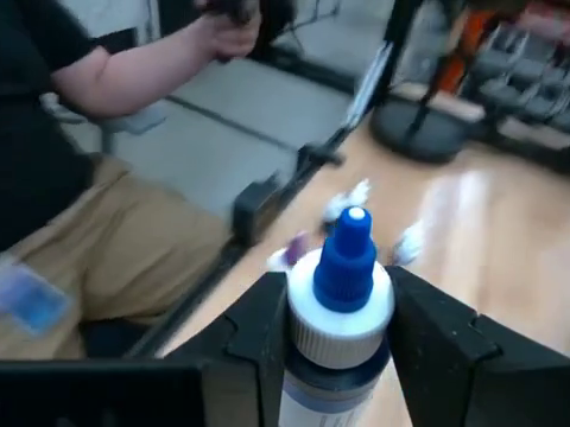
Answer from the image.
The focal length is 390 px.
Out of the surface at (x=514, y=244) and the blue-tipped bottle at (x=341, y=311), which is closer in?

It's the blue-tipped bottle at (x=341, y=311).

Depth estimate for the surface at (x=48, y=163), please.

I'd estimate 23.6 in.

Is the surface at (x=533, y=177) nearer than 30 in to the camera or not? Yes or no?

Yes

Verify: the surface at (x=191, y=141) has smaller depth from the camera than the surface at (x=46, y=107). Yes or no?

No

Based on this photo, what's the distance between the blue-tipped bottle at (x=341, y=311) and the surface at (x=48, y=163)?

It's about 25.2 in.

